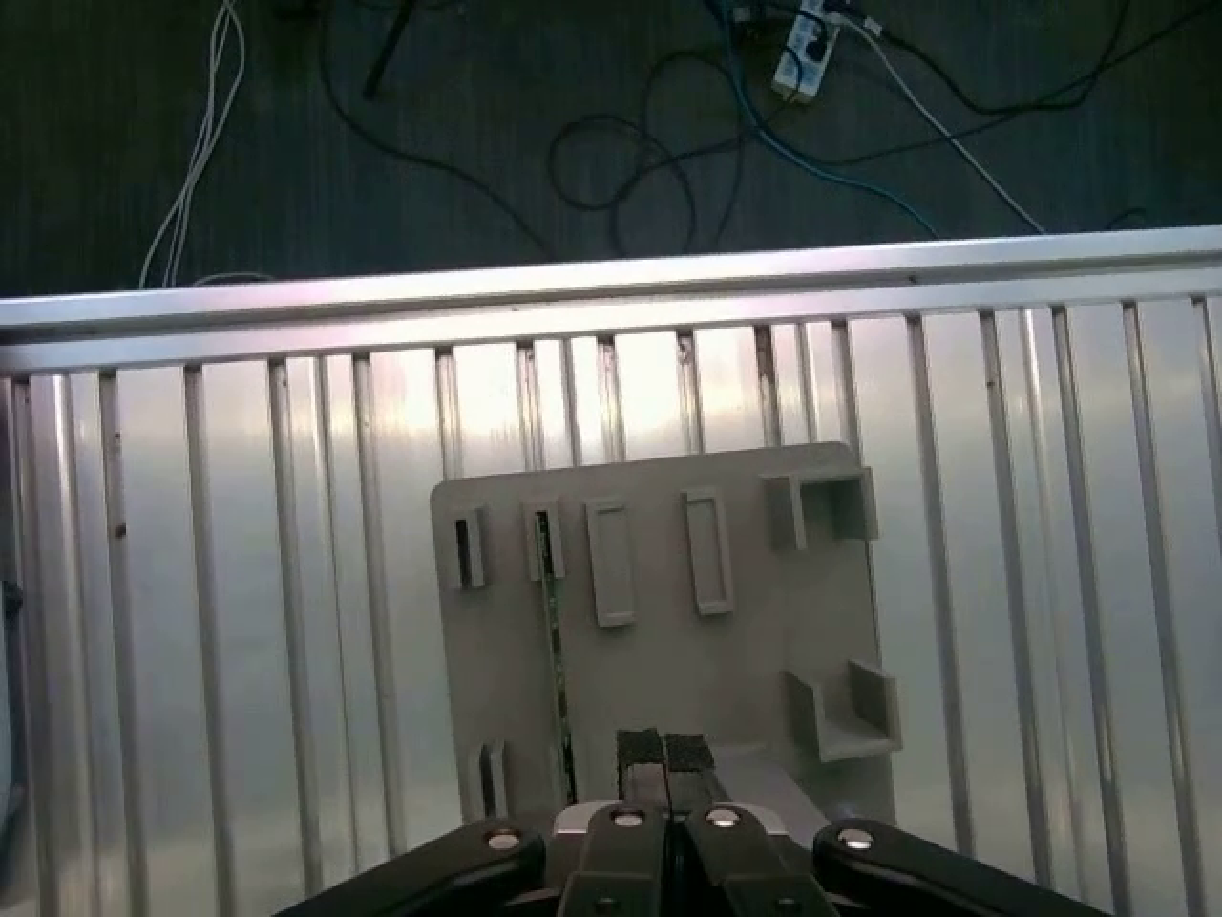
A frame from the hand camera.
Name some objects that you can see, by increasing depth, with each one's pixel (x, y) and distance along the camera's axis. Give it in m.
gray plastic board: [722, 597]; 0.356 m
white cable: [176, 222]; 1.173 m
black cable: [611, 205]; 1.223 m
white power strip: [797, 77]; 1.242 m

